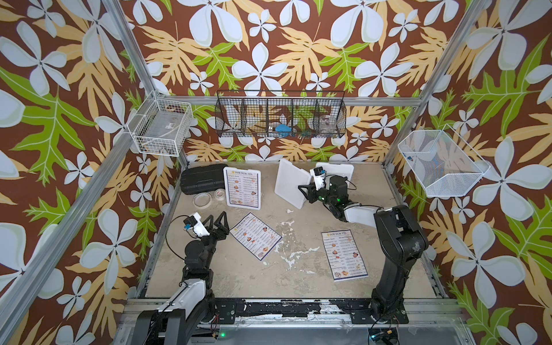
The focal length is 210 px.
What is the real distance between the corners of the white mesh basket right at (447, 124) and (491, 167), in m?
0.25
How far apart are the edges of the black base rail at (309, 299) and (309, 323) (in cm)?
7.4
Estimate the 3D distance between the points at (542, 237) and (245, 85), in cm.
104.6
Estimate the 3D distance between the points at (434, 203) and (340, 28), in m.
0.79
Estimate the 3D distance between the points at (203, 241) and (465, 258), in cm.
91.6
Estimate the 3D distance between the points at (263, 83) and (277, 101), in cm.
9.3
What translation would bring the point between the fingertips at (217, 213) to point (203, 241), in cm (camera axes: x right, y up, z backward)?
-2.2, -8.2, 9.6
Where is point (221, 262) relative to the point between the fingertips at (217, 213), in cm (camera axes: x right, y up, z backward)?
-0.2, -21.7, -6.5
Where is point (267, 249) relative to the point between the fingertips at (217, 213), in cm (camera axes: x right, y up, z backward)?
19.3, -16.8, -8.2
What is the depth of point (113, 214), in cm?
72.0
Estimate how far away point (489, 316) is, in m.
0.66
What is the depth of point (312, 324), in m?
0.75
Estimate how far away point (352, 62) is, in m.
0.84
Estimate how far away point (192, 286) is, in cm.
58.4
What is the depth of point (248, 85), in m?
0.91
